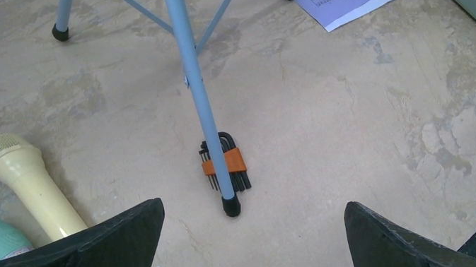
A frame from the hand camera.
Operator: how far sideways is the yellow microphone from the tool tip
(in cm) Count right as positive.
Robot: -27.1
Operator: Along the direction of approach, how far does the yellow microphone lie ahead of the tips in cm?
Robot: 13.7
